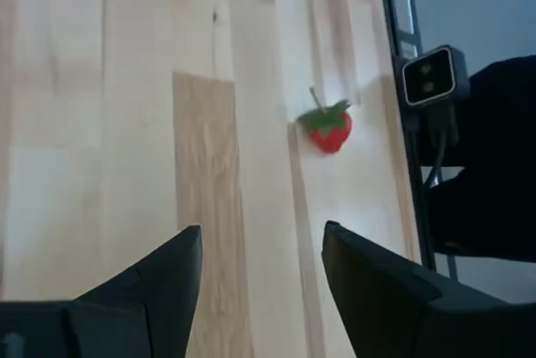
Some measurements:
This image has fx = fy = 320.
Input: Please estimate how far the strawberry seen at (x=329, y=127) lies ahead of the gripper tips along its pointing axis.
Output: Approx. 138 mm
Input: Looking at the image, how far left or right of the fingertips is the strawberry seen at (x=329, y=127)?
Output: 61 mm right
Input: In the wrist cam view, is the strawberry seen at (x=329, y=127) up or down from where the gripper points, and by how much?
Output: 13 mm up
